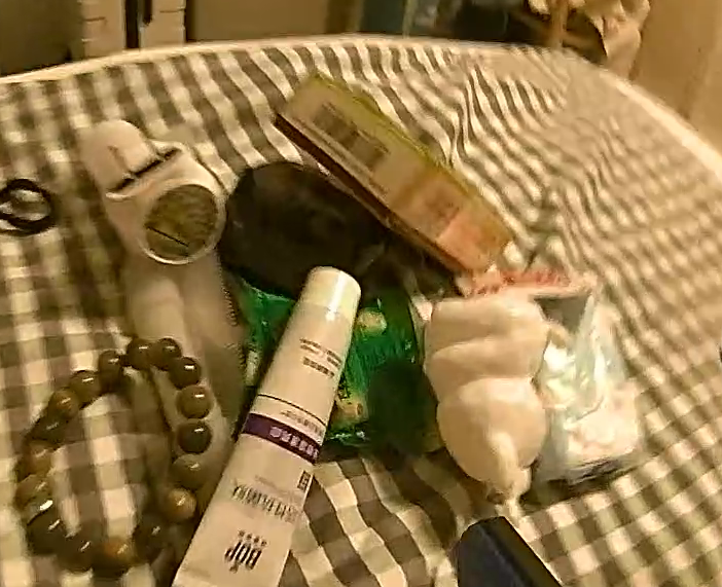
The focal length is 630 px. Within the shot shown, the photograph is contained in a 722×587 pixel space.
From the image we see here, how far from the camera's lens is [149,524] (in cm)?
17.8

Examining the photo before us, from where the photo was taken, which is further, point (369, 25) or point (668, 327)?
point (369, 25)

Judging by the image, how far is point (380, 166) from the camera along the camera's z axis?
0.723 feet

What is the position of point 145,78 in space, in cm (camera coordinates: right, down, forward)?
(-11.4, -12.2, 32.4)

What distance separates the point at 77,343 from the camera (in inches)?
8.74

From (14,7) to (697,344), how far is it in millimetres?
1888

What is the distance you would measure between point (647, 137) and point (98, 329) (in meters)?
0.415

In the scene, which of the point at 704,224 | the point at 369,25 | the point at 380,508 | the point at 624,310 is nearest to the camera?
the point at 380,508

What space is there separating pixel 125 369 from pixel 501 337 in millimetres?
134

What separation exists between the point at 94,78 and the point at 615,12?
59.03 inches

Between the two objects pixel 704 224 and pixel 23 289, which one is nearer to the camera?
pixel 23 289

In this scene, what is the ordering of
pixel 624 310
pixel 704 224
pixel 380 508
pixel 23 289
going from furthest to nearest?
pixel 704 224 → pixel 624 310 → pixel 23 289 → pixel 380 508

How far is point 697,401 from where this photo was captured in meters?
0.275

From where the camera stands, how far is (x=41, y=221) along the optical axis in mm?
262

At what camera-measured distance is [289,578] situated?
0.600 ft

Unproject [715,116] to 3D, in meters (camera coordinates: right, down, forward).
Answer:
(1.310, -0.629, 1.960)

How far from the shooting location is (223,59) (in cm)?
34.6

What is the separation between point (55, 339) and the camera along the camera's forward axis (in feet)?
0.725

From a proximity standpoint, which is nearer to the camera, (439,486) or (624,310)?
(439,486)

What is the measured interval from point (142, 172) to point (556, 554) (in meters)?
0.206

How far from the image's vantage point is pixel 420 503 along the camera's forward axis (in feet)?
0.685

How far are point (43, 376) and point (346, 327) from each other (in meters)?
0.111

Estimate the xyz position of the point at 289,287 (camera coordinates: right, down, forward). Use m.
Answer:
(-0.028, -0.002, 0.250)
